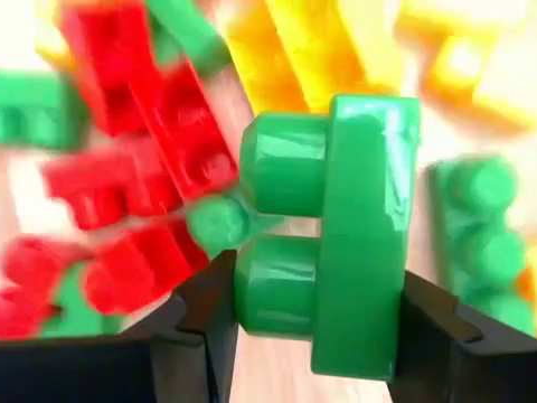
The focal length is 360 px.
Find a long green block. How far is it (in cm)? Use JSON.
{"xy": [25, 108], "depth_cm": 18.2}
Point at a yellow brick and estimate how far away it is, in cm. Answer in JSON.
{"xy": [264, 67], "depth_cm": 17.5}
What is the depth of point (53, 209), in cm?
21.5
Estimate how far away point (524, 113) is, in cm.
18.1
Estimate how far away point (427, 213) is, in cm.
20.0
